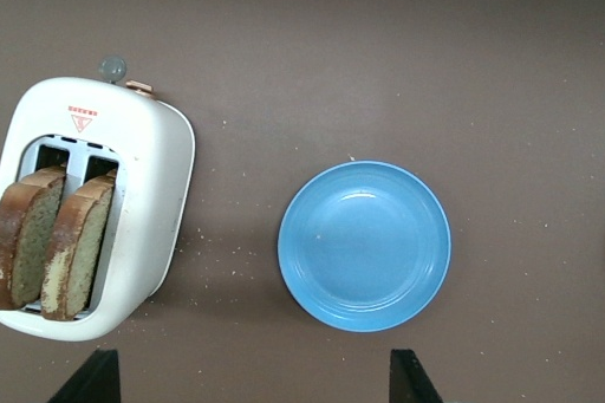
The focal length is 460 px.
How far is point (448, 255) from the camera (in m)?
0.525
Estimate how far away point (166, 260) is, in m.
0.507
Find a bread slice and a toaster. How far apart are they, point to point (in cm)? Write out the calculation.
Bread slice: at (30, 201), depth ≈ 32.3 cm
Toaster: at (88, 127), depth ≈ 37.1 cm
Gap in the image plane ≈ 6.2 cm
Depth gap = 37.1 - 32.3 = 4.8 cm
Total distance = √(gap in the image plane² + depth gap²) = √(6.2² + 4.8²) = 7.8 cm
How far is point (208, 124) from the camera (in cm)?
53.4
